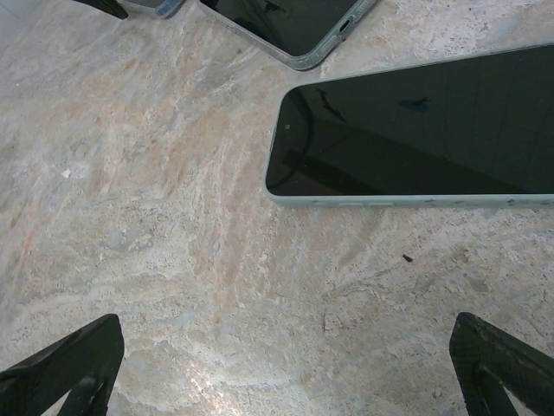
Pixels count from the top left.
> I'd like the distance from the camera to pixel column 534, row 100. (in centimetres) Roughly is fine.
14
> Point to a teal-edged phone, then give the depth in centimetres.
column 416, row 131, 15 cm
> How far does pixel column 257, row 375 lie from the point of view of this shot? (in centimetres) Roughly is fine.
16
